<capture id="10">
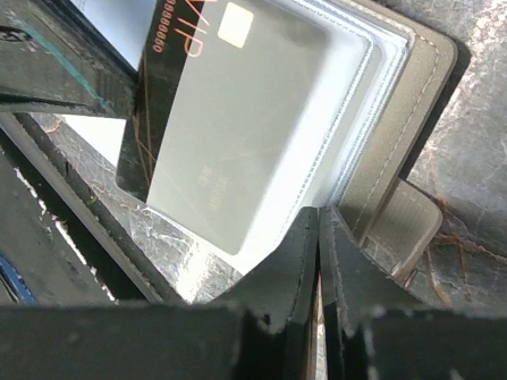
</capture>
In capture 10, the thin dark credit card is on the left.
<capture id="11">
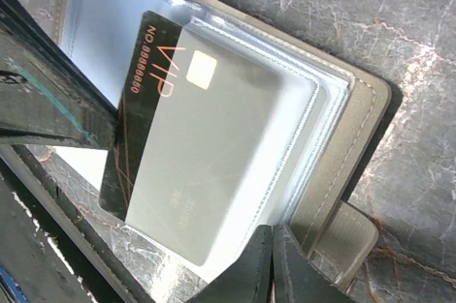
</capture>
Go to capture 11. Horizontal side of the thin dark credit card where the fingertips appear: right
